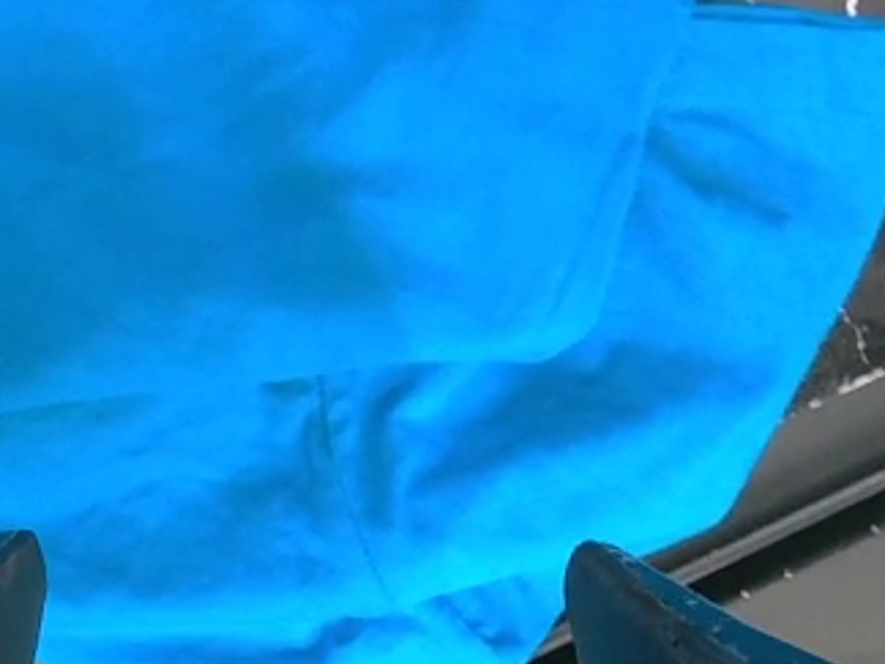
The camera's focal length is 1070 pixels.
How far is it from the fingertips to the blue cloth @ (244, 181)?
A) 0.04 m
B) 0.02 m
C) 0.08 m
C
